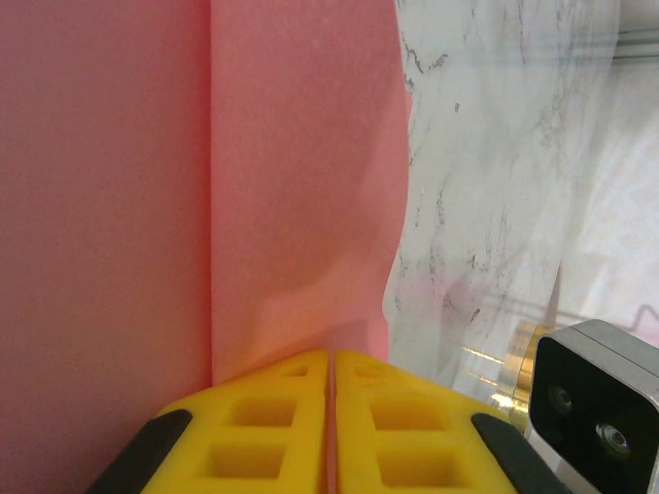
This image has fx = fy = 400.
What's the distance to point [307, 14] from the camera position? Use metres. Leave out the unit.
0.072
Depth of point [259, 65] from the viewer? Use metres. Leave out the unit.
0.067
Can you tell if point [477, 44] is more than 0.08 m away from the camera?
yes
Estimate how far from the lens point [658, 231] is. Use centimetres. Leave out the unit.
55.3
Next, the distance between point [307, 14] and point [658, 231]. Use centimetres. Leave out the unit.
66.7
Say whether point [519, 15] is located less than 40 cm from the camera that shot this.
yes
